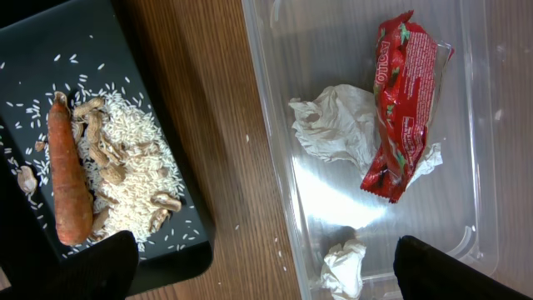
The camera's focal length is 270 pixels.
- What left-right and up-down translation of the end effector aligns it with the white tissue at (341, 279), leaving depth alone? Answer in a sentence.
- The gripper is lined up with the white tissue at (341, 279) once it moves 0.067 m to the right and 0.136 m down.
- Estimate the sideways and vertical offset of the red wrapper at (411, 58) from the gripper's line of sight. Answer in a sentence.
- You point straight at the red wrapper at (411, 58) after moving 0.104 m to the right and 0.046 m up.
